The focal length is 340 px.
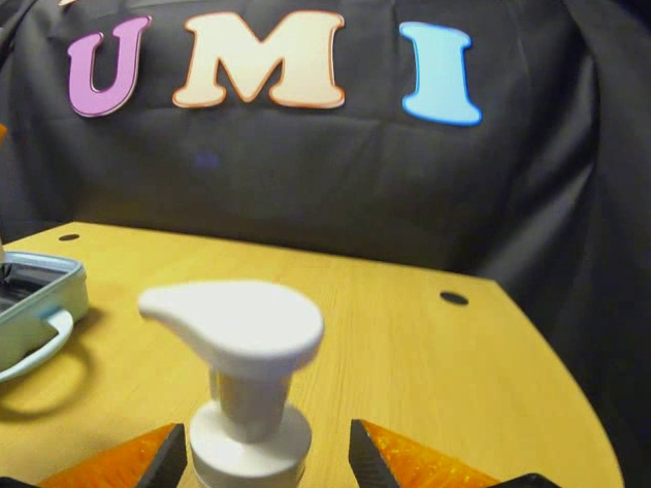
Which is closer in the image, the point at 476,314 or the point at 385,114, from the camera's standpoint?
the point at 476,314

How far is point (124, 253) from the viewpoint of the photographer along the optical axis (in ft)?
1.987

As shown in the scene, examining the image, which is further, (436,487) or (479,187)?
(479,187)

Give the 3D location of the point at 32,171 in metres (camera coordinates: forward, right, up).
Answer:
(0.709, -0.889, 0.306)

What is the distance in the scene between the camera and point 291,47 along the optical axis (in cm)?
64.4

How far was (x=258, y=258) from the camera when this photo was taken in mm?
678

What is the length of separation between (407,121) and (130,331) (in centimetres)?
70.2

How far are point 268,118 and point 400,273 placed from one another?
48.3cm

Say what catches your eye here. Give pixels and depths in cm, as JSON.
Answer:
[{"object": "pump bottle", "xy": [246, 401], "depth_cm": 9.1}]

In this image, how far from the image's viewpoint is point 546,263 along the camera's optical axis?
768 millimetres

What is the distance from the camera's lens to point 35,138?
674mm

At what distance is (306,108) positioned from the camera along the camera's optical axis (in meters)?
0.683

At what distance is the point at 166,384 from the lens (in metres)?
0.279

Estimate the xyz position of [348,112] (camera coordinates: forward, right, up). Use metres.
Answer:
(0.685, 0.060, 0.331)

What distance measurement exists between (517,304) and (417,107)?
24.59 inches

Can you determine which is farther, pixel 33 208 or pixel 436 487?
pixel 33 208

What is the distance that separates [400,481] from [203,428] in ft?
0.266

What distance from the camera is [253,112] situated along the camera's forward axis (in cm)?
68.4
